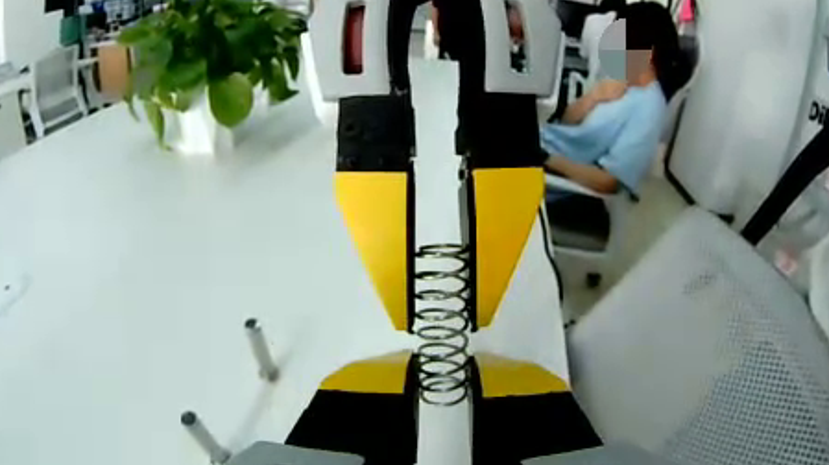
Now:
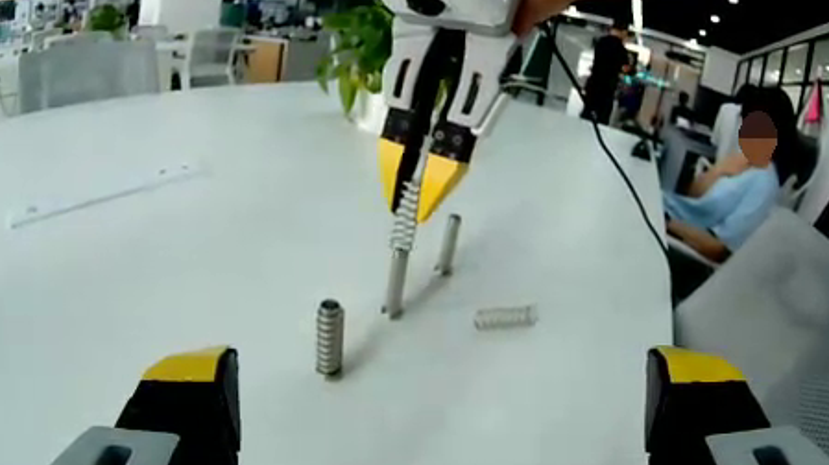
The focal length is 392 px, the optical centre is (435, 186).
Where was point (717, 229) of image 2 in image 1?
[603, 161]
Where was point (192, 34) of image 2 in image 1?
[34, 65]
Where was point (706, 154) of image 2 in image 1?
[578, 67]
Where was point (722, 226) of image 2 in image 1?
[609, 157]
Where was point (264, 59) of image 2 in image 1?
[113, 66]
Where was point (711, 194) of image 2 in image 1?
[591, 122]
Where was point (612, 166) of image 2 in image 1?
hidden
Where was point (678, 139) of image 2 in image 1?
hidden
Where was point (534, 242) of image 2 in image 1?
hidden
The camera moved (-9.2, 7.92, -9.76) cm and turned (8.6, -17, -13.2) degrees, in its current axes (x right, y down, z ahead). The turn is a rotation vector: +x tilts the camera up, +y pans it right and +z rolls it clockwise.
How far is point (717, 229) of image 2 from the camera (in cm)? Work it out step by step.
Match in image 1: (603, 161)
Lens distortion: too large to triangulate
Estimated depth: about 90.7 cm
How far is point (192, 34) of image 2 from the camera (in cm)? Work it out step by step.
Match in image 1: (34, 65)
Lens distortion: too large to triangulate
Estimated depth: about 241.3 cm
